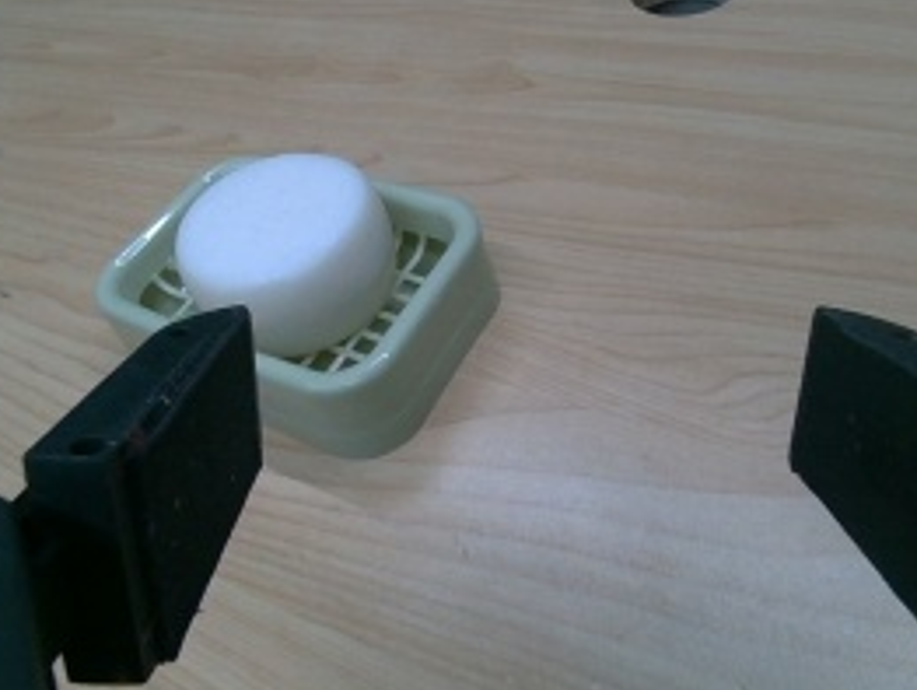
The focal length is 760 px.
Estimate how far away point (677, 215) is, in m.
0.273
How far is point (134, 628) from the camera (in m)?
0.066
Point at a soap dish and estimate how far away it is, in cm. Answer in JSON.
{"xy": [379, 397], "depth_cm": 21.5}
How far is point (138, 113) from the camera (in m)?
0.395
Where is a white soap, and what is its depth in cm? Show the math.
Pixel: (285, 250)
Endpoints: (195, 300), (386, 205)
Apparent size = √((386 - 195)² + (300 - 205)²) = 213 px
True size ≈ 6.3 cm
Distance from the camera = focal length × true size / apparent size = 760 × 6.3 / 213 = 22.5 cm
